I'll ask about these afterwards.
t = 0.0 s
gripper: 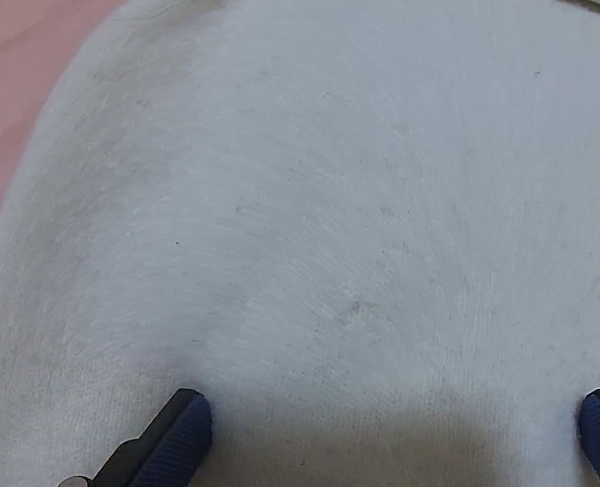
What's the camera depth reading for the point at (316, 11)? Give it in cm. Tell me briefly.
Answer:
Its depth is about 15.0 centimeters.
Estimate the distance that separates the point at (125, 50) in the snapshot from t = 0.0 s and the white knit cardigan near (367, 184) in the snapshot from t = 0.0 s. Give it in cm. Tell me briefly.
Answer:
Close to 9.1 centimeters.
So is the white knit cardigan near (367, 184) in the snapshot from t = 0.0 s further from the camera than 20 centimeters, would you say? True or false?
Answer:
false
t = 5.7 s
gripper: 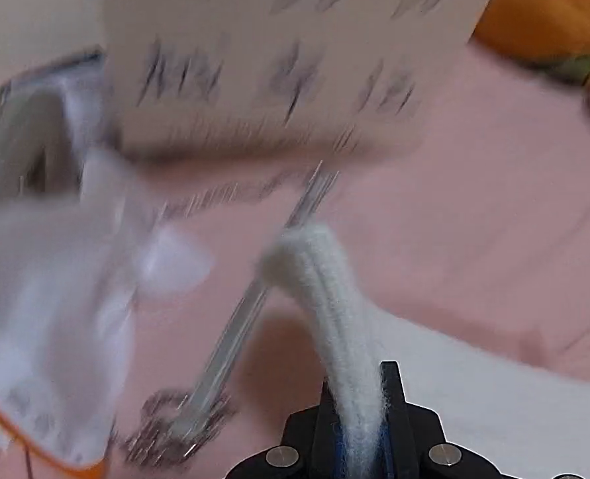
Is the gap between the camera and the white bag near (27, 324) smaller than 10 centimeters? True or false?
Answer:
false
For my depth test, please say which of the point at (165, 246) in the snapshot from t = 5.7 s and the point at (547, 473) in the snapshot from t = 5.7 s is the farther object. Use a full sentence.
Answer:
The more distant is the point at (165, 246) in the snapshot from t = 5.7 s.
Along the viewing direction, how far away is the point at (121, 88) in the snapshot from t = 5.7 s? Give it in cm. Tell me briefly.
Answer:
It's roughly 23.0 centimeters from the lens.
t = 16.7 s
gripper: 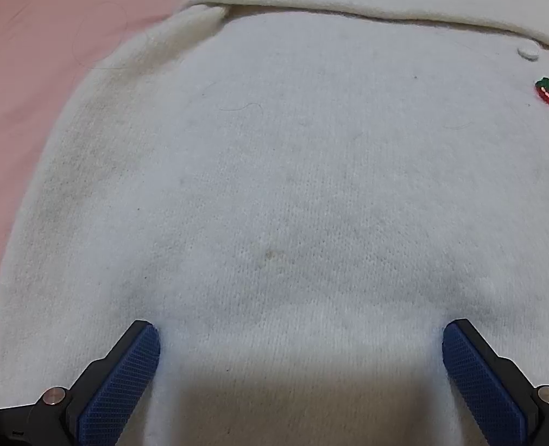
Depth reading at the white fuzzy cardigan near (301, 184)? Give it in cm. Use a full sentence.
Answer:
The camera is 11.5 centimeters from the white fuzzy cardigan near (301, 184).
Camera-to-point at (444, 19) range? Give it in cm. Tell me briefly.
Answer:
It's roughly 16.4 centimeters from the lens.
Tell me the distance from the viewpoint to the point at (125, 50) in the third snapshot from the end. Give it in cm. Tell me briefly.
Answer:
About 12.5 centimeters from the camera.
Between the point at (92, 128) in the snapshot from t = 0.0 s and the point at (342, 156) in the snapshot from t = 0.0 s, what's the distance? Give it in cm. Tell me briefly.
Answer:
I get 7.6 centimeters.
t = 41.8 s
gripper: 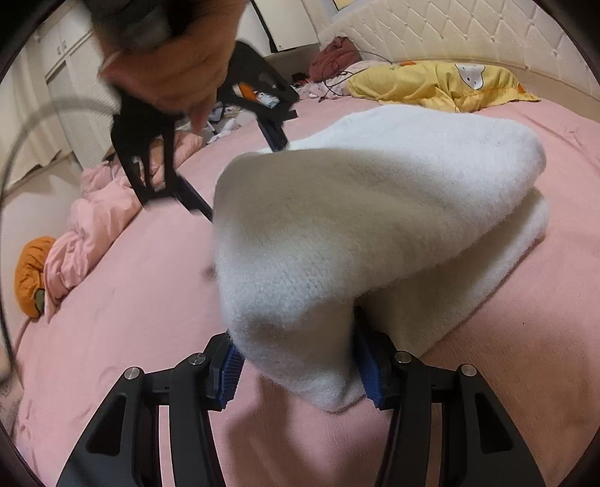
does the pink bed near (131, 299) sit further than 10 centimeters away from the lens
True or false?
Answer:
true
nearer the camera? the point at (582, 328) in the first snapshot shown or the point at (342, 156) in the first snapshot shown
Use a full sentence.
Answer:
The point at (582, 328) in the first snapshot shown is nearer.
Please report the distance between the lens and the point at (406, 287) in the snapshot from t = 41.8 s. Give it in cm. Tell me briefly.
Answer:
Looks like 10.1 centimeters.
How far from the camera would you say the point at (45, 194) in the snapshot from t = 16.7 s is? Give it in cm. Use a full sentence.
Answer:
The point at (45, 194) in the snapshot from t = 16.7 s sits about 11.4 centimeters away.
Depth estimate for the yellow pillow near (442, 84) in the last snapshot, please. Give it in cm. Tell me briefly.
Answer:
It's 29.4 centimeters away.
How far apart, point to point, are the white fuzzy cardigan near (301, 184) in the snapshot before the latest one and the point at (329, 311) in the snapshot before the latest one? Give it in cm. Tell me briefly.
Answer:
About 4.5 centimeters.
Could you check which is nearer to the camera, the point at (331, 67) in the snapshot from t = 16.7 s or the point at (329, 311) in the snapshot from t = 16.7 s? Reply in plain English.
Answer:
Going with the point at (329, 311) in the snapshot from t = 16.7 s.
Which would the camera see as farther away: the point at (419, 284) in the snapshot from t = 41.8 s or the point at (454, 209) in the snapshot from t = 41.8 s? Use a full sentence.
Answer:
The point at (419, 284) in the snapshot from t = 41.8 s is the farther one.
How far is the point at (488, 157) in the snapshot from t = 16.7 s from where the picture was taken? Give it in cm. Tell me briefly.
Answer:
Close to 11.2 centimeters.
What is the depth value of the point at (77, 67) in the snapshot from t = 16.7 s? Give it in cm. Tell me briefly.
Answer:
Close to 18.5 centimeters.
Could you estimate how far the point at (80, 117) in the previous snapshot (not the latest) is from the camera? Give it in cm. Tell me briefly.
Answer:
Looks like 12.5 centimeters.
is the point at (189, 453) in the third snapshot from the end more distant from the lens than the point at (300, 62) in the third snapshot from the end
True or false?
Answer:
false
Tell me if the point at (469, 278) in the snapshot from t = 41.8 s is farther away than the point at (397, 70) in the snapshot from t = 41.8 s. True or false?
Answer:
false
